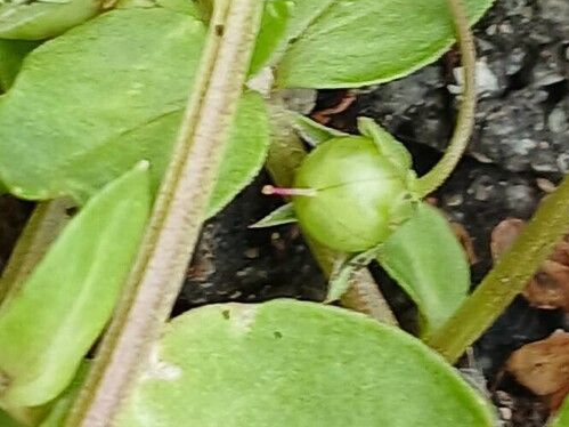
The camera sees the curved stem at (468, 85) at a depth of 8.0 cm.
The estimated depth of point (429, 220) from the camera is 8.2 cm.
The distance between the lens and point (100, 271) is 6.6 cm.
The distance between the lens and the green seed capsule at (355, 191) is 7.4 cm.
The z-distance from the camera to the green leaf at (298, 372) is 7.1 cm.
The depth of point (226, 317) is 7.1 cm.
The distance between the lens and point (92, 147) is 7.2 cm.
